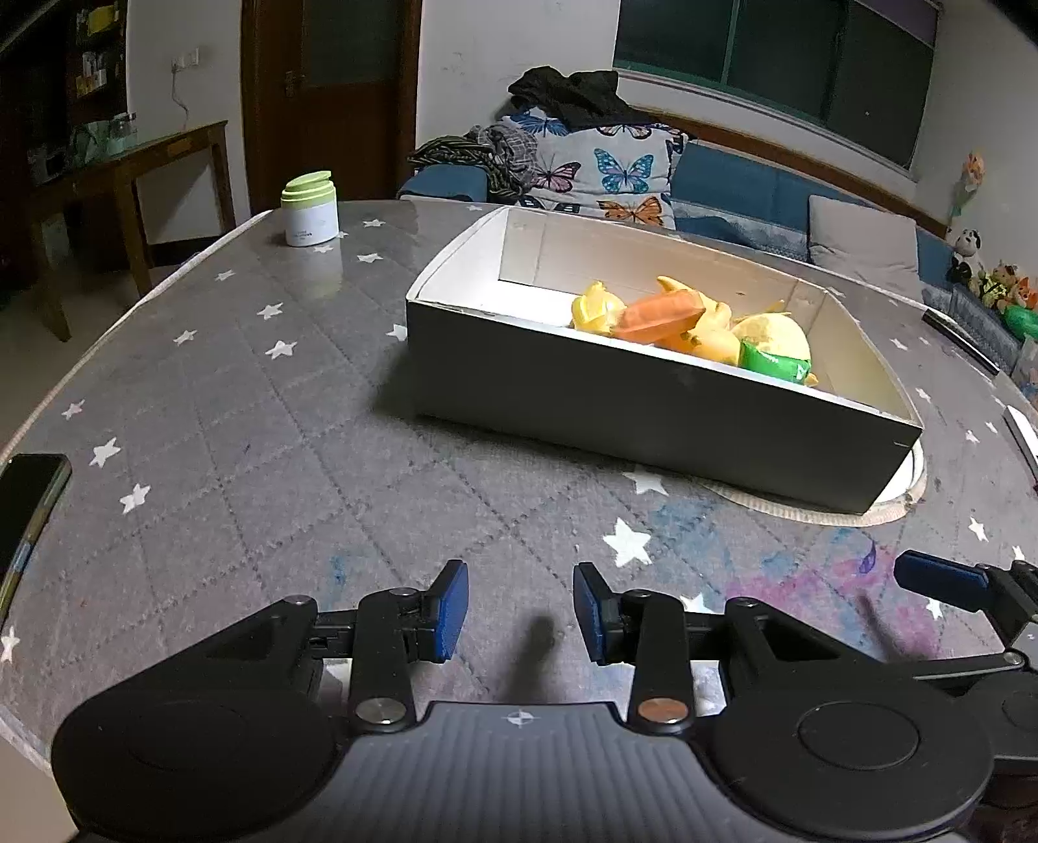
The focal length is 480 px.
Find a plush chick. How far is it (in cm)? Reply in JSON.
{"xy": [596, 311], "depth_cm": 29.1}
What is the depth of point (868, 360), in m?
0.259
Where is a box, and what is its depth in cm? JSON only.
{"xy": [495, 355], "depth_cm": 22.0}
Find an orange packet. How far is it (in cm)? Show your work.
Pixel: (657, 317)
Edges: (650, 295), (664, 338)
Size in the image = √((664 - 650)² + (338 - 295)²) = 45 px
Actual size ≈ 2.6 cm
Depth = focal length · actual size / size in the image = 480 · 2.6 / 45 = 27.7 cm
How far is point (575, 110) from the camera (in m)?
1.353
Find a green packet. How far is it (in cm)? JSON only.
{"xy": [795, 370], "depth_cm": 23.6}
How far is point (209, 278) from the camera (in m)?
0.394
